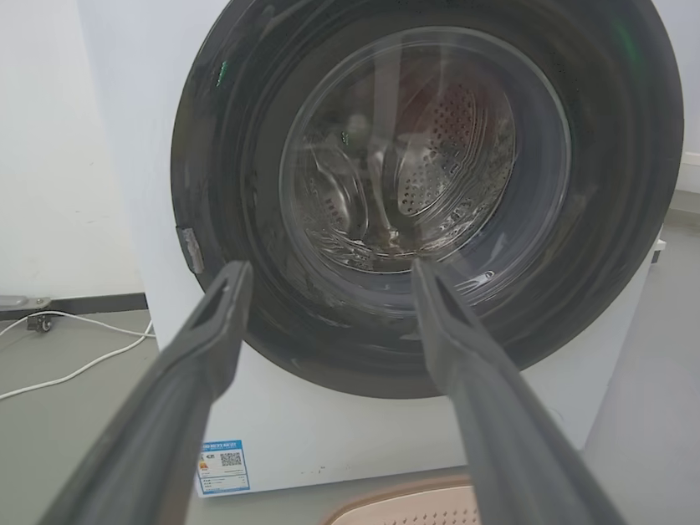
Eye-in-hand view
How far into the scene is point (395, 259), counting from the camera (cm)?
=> 52.7 cm
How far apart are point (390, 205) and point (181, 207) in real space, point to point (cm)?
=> 24.4 cm
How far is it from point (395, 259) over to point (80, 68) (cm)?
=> 81.2 cm
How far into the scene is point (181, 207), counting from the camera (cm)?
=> 37.4 cm
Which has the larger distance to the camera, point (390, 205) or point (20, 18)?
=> point (20, 18)
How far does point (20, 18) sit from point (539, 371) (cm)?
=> 117.0 cm
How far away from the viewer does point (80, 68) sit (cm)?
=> 82.9 cm
